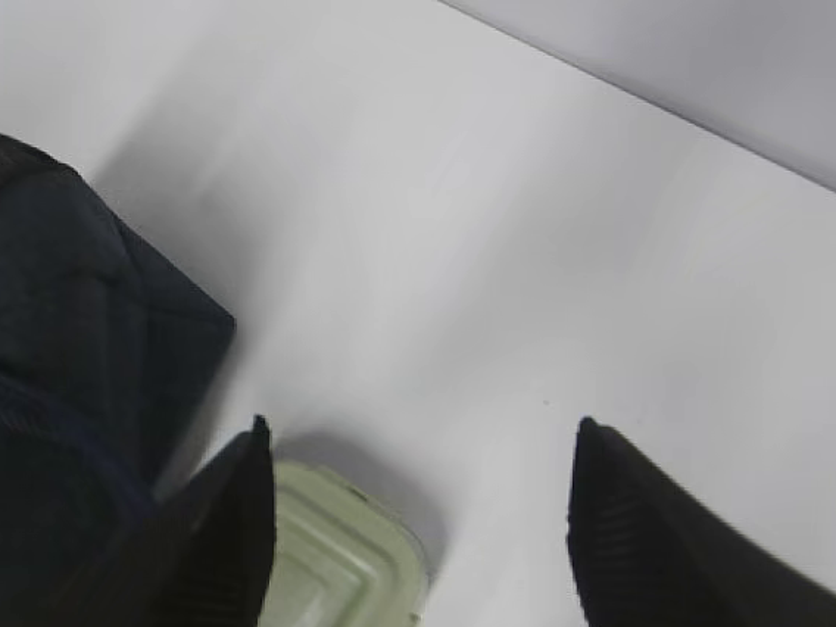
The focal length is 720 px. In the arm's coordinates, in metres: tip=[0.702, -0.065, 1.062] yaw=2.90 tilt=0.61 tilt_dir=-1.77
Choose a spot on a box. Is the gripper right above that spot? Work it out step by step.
Box: at (333, 596)
Spot straight below the gripper: (431, 466)
Error right in the image: about -0.042 m
Error up in the image: about -0.054 m
Image right, in the arm's axes = (cos(yaw), sin(yaw)) = (cos(2.90), sin(2.90)) = (-0.971, 0.239)
Image up, in the arm's axes = (-sin(yaw), cos(yaw)) = (-0.239, -0.971)
Move = error right * image right + error up * image up = -0.042 * (-0.971, 0.239) + (-0.054) * (-0.239, -0.971) = (0.054, 0.042) m
Goal = tip + move = (0.702, -0.065) + (0.054, 0.042) = (0.756, -0.023) m
Length of the move = sqrt(0.054^2 + 0.042^2) = 0.068 m
Lined up (within 0.02 m)? 0.068 >= 0.02, so no
